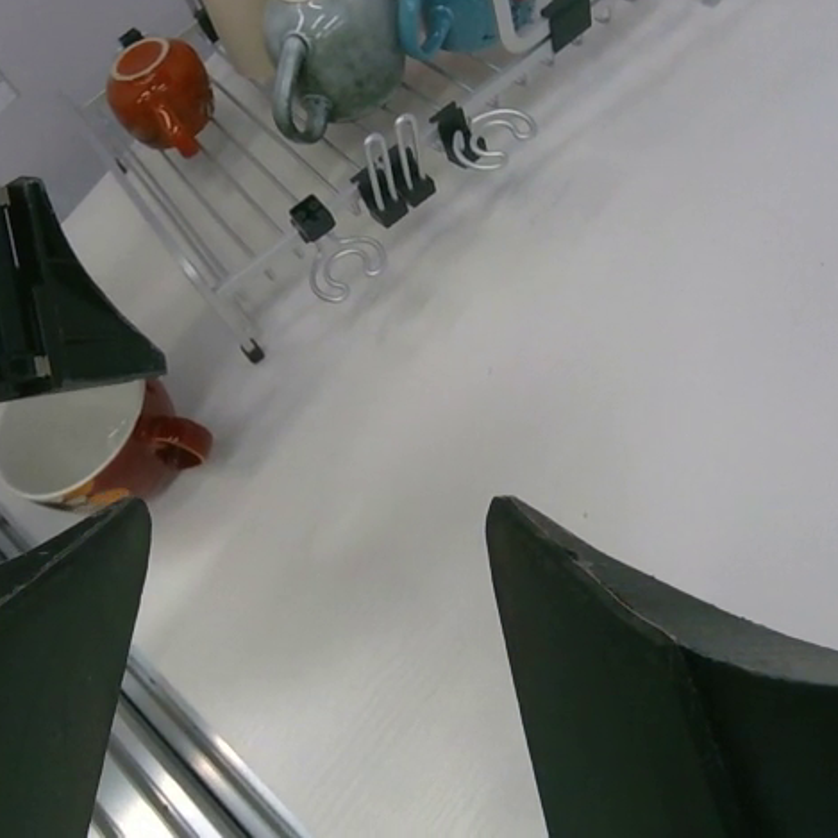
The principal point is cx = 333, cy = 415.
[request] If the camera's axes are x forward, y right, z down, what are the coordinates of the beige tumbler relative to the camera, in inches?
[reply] [21.3, -2.9, -11.7]
